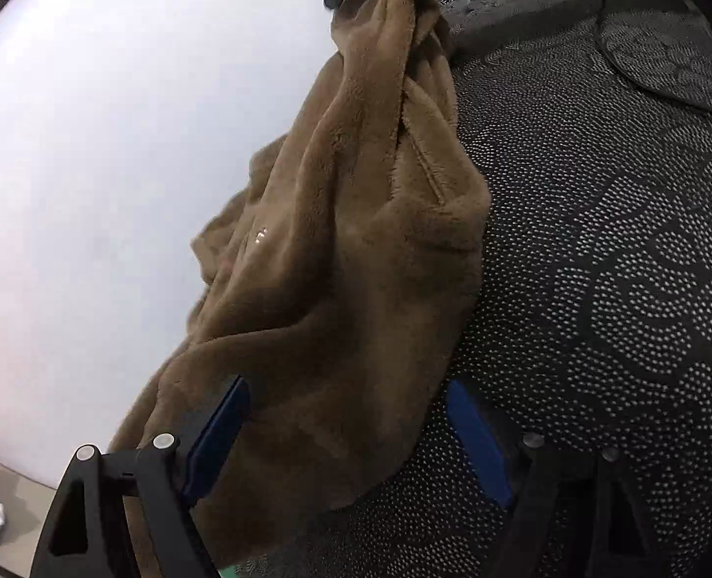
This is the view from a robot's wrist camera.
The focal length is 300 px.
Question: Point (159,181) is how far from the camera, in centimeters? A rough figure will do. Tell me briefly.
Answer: From the lens, point (159,181) is about 50 centimeters away.

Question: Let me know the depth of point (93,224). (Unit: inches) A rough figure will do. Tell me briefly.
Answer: From the lens, point (93,224) is about 18 inches away.

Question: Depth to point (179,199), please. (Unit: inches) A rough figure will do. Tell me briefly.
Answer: Point (179,199) lies at roughly 21 inches from the camera.

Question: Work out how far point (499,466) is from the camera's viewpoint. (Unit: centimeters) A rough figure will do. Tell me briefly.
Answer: The estimated depth of point (499,466) from the camera is 6 centimeters.

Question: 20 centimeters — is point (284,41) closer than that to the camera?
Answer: Nope

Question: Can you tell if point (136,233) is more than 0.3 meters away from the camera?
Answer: Yep

